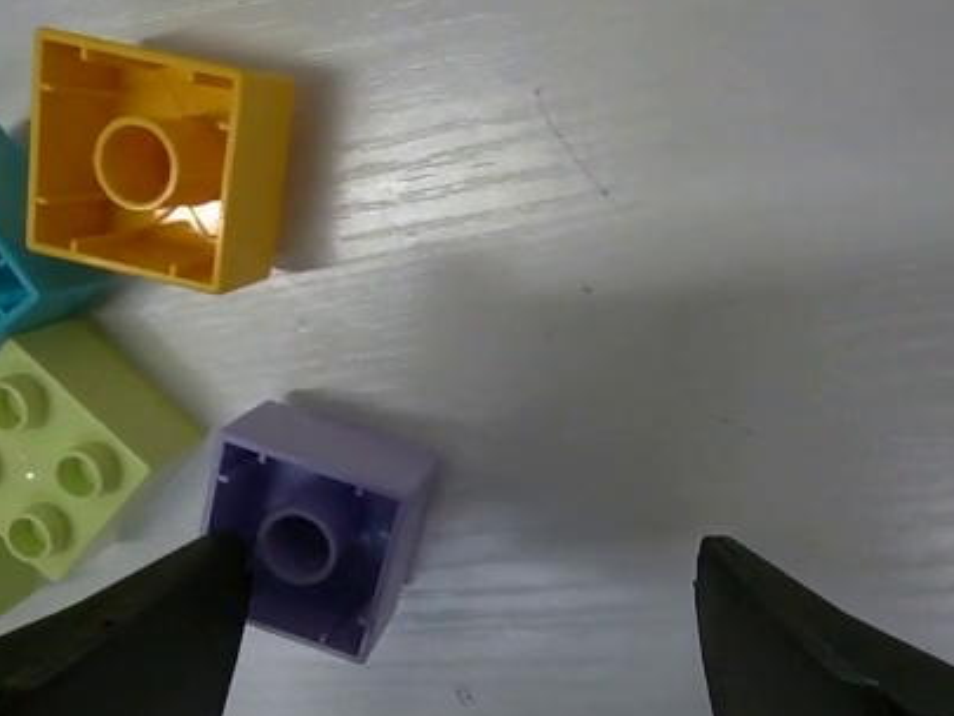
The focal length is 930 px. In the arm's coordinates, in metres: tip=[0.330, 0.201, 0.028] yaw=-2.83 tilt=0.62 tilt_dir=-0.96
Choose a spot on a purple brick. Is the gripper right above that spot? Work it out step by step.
Purple brick: at (319, 528)
Going straight down, the gripper lands at: (487, 525)
Gap right in the image ≈ -0.024 m
Gap up in the image ≈ 0.004 m
Image right, in the arm's axes = (cos(yaw), sin(yaw)) = (cos(-2.83), sin(-2.83)) = (-0.952, -0.307)
Image up, in the arm's axes = (-sin(yaw), cos(yaw)) = (0.307, -0.952)
Move = gap right × image right + gap up × image up = -0.024 × (-0.952, -0.307) + 0.004 × (0.307, -0.952) = (0.024, 0.004) m
Goal = tip + move = (0.330, 0.201) + (0.024, 0.004) = (0.354, 0.205) m
Distance to move = √(0.024² + 0.004²) = 0.024 m
Lined up (within 0.02 m)? 0.024 ≥ 0.02, so no
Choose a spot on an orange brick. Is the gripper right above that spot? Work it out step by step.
Orange brick: at (161, 158)
Going straight down, the gripper lands at: (487, 525)
Gap right in the image ≈ -0.045 m
Gap up in the image ≈ 0.062 m
Image right, in the arm's axes = (cos(yaw), sin(yaw)) = (cos(-2.83), sin(-2.83)) = (-0.952, -0.307)
Image up, in the arm's axes = (-sin(yaw), cos(yaw)) = (0.307, -0.952)
Move = gap right × image right + gap up × image up = -0.045 × (-0.952, -0.307) + 0.062 × (0.307, -0.952) = (0.062, -0.045) m
Goal = tip + move = (0.330, 0.201) + (0.062, -0.045) = (0.392, 0.156) m
Distance to move = √(0.062² + (-0.045)²) = 0.077 m
Lined up (within 0.02 m)? 0.077 ≥ 0.02, so no
